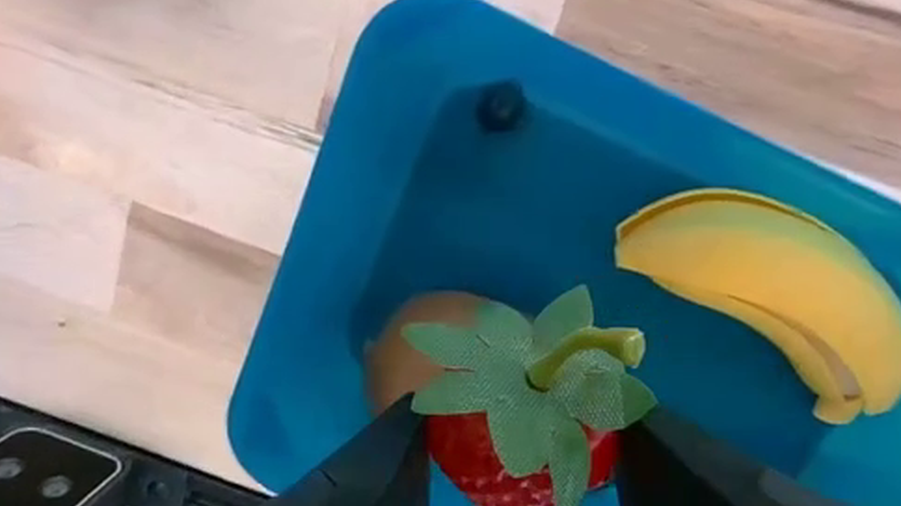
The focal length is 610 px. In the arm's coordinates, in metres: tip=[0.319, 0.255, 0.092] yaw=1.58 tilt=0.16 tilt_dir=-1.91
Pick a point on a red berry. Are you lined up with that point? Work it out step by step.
Red berry: pixel (516, 497)
Where the gripper would land: (530, 414)
Error right in the image: about -0.001 m
Error up in the image: about -0.005 m
Image right, in the arm's axes = (cos(yaw), sin(yaw)) = (cos(1.58), sin(1.58)) = (-0.009, 1.000)
Image up, in the arm's axes = (-sin(yaw), cos(yaw)) = (-1.000, -0.009)
Move = error right * image right + error up * image up = -0.001 * (-0.009, 1.000) + (-0.005) * (-1.000, -0.009) = (0.005, -0.001) m
Goal = tip + move = (0.319, 0.255) + (0.005, -0.001) = (0.324, 0.254) m
Length of the move = sqrt(0.005^2 + (-0.001)^2) = 0.005 m
Lined up (within 0.02 m)? 0.005 < 0.02, so yes
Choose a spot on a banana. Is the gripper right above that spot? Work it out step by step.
Banana: pixel (739, 253)
Where the gripper would land: (530, 414)
Error right in the image: about 0.051 m
Error up in the image: about 0.018 m
Image right, in the arm's axes = (cos(yaw), sin(yaw)) = (cos(1.58), sin(1.58)) = (-0.009, 1.000)
Image up, in the arm's axes = (-sin(yaw), cos(yaw)) = (-1.000, -0.009)
Move = error right * image right + error up * image up = 0.051 * (-0.009, 1.000) + 0.018 * (-1.000, -0.009) = (-0.018, 0.051) m
Goal = tip + move = (0.319, 0.255) + (-0.018, 0.051) = (0.301, 0.306) m
Length of the move = sqrt((-0.018)^2 + 0.051^2) = 0.054 m
Lined up (within 0.02 m)? 0.054 >= 0.02, so no
